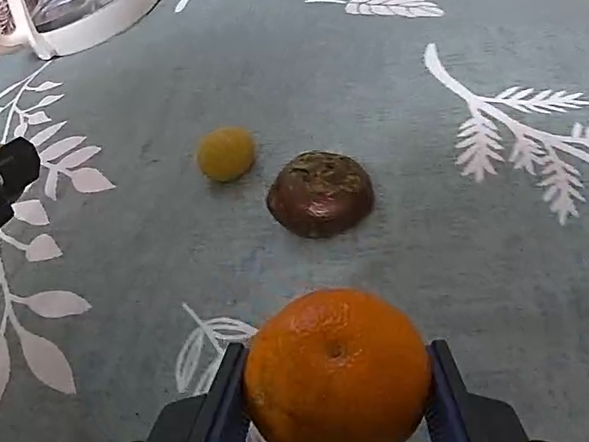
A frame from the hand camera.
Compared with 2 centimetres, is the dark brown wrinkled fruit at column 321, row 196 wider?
Yes
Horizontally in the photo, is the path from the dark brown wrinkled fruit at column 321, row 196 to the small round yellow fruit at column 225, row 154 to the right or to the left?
Left
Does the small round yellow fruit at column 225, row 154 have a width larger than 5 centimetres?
No
